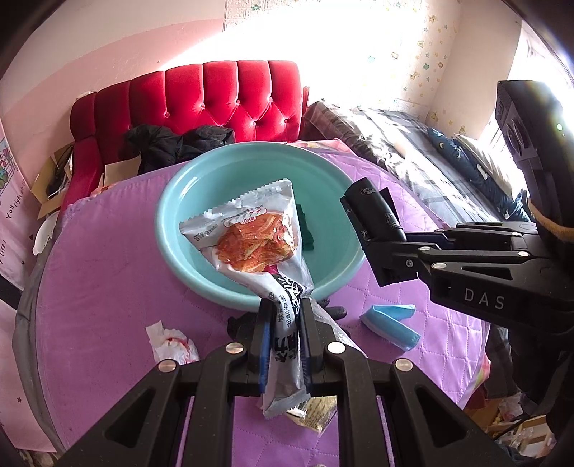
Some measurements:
Report the depth value at pixel [210, 229]. (Unit: cm) Use a full sentence. The scene depth at pixel [210, 229] is 11.1 centimeters.
checking depth order, pixel [181, 209] or pixel [359, 114] nearer the camera? Use a full sentence. Looking at pixel [181, 209] and pixel [359, 114], the camera sits closer to pixel [181, 209].
How far does the camera sit from pixel [320, 116] in cm? Use a full sentence. The estimated depth of pixel [320, 116] from the camera is 118.2 centimeters.
Estimate how far pixel [365, 73] lies from pixel [181, 209] in the physical scene. (Unit: cm) Use a full sentence. The distance from pixel [181, 209] to pixel [365, 73] is 165.5 centimeters.
Is pixel [365, 73] out past 54 centimeters from the camera? Write 1 for yes and 0 for no. 1
